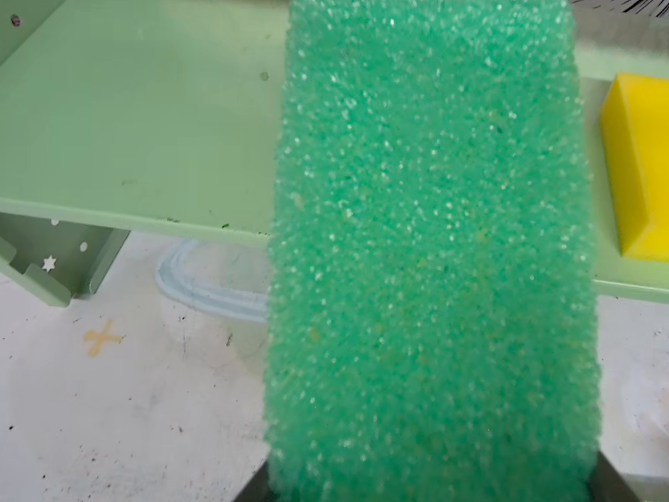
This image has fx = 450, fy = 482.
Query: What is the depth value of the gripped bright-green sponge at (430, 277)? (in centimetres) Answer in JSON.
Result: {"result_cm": 8.3}
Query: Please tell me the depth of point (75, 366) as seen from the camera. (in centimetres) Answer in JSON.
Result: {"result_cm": 32.6}
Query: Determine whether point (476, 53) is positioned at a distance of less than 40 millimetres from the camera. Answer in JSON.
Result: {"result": false}
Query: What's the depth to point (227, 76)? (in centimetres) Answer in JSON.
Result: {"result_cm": 25.4}
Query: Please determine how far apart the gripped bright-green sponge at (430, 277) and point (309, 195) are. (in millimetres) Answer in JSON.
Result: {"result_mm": 28}
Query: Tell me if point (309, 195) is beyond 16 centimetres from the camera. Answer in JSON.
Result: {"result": false}
